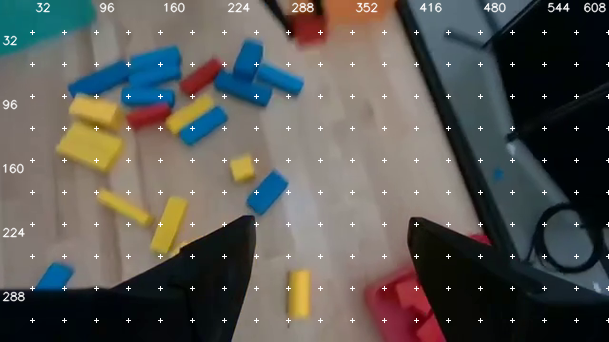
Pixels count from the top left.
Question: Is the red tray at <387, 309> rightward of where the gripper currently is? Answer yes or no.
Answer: Yes

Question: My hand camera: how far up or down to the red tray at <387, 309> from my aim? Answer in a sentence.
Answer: On the wrist cam picture, the red tray at <387, 309> is away from where the fingers aim, vertically, by 11.0 in down.

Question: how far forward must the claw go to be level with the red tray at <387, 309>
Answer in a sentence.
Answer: Along the tool axis, the red tray at <387, 309> sits beyond the tool tip by 9.6 in.

